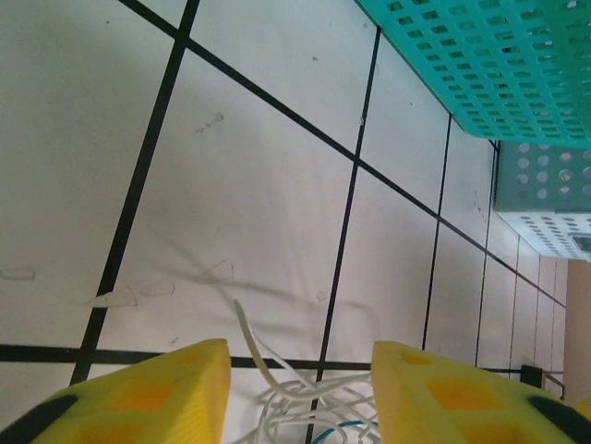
distance from the spot at x=254, y=140 to the spot at x=233, y=176 (cm)	1.8
greater camera distance (the spot at x=254, y=140, the spot at x=331, y=252)	spot at x=331, y=252
shallower of the spot at x=219, y=22 and the spot at x=405, y=281	spot at x=219, y=22
3D distance between the spot at x=219, y=22 and the spot at x=405, y=281 (cm)	16.7
farther from viewpoint the spot at x=99, y=220 vs the spot at x=233, y=176	spot at x=233, y=176
3D distance between the spot at x=331, y=252 and the spot at x=99, y=220 (cm)	10.0
the spot at x=338, y=311 range from camera (cm)	17.3
